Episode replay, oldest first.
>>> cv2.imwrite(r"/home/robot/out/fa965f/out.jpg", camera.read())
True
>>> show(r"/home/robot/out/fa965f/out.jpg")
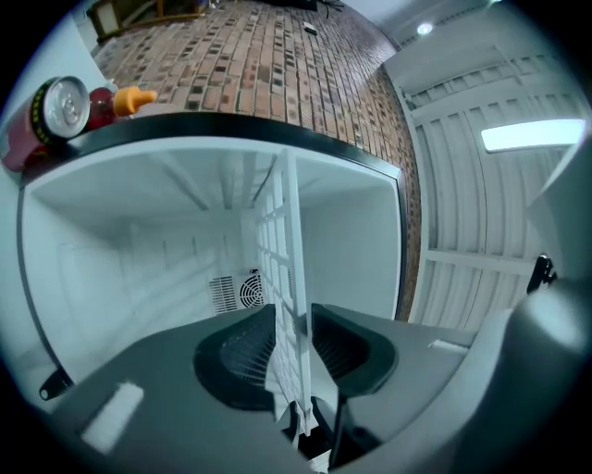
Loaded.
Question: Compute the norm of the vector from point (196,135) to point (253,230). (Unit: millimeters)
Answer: About 196 millimeters

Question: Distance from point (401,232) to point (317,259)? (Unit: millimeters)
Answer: About 172 millimeters

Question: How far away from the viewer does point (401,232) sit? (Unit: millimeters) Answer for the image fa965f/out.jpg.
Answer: About 170 millimeters

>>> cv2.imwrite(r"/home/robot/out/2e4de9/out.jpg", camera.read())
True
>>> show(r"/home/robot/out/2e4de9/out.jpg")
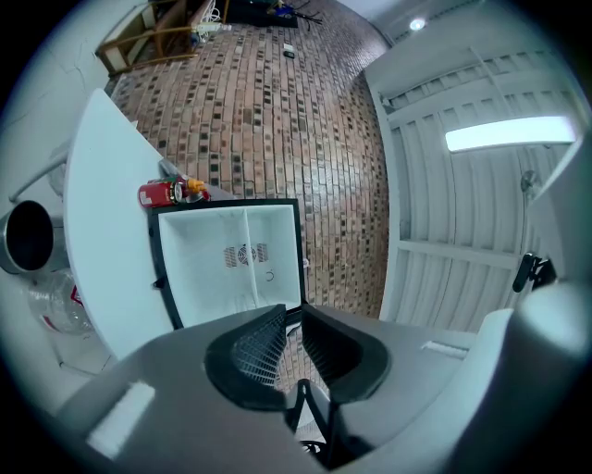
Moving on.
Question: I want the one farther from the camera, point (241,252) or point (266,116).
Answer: Point (266,116)

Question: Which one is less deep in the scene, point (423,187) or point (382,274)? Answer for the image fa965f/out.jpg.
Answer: Point (382,274)

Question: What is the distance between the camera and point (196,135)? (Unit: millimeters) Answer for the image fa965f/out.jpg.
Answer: About 63 millimeters

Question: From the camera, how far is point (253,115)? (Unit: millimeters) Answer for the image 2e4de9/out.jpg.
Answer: About 661 millimeters

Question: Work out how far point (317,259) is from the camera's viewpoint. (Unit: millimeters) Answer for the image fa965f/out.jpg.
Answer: About 294 millimeters

